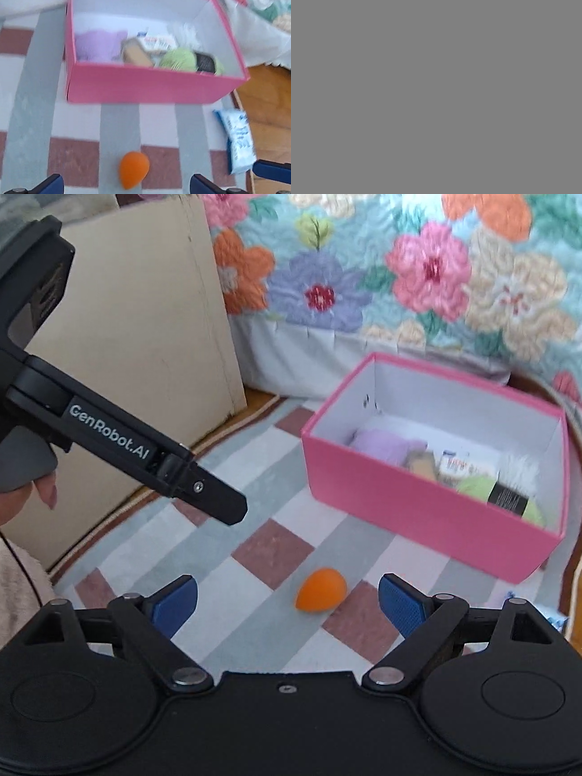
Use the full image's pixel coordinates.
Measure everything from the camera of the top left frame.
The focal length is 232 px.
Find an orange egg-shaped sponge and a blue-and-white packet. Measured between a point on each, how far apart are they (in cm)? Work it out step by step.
Orange egg-shaped sponge: at (134, 169), depth ≈ 30.6 cm
Blue-and-white packet: at (240, 143), depth ≈ 39.8 cm
Difference in the image plane ≈ 20.8 cm
Depth difference = 39.8 − 30.6 = 9.2 cm
Distance = √(difference in the image plane² + depth difference²) = √(20.8² + 9.2²) = 22.7 cm
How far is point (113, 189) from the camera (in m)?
0.318
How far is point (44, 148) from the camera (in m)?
0.310
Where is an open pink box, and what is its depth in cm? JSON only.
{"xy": [153, 84], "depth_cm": 32.4}
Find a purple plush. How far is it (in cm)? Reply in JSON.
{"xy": [98, 45], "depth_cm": 35.8}
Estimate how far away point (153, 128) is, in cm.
37.8
